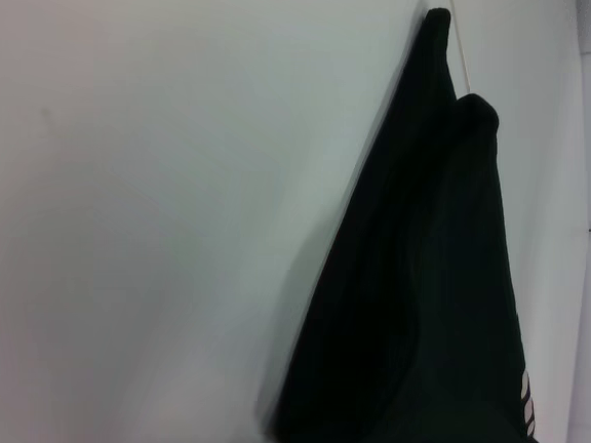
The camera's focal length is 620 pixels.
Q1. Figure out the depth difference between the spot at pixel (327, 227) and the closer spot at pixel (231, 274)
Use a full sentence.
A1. Seen from the camera, the spot at pixel (327, 227) lies further off than the spot at pixel (231, 274) by about 5.2cm.

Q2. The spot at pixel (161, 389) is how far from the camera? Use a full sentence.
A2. Measured from the camera, the spot at pixel (161, 389) is 14.2cm away.

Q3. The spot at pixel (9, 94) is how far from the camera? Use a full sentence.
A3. The spot at pixel (9, 94) appears at a camera distance of 10.7cm.

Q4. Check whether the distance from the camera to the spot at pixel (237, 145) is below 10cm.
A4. No

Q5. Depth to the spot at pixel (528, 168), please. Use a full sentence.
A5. Along the camera's viewing axis, the spot at pixel (528, 168) is 56.6cm out.

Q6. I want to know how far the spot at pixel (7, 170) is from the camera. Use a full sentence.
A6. In this image, the depth of the spot at pixel (7, 170) is roughly 10.7cm.

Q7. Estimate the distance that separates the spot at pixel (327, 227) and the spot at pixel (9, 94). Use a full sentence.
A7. In the real scene, the spot at pixel (327, 227) and the spot at pixel (9, 94) are separated by 12.8cm, point to point.

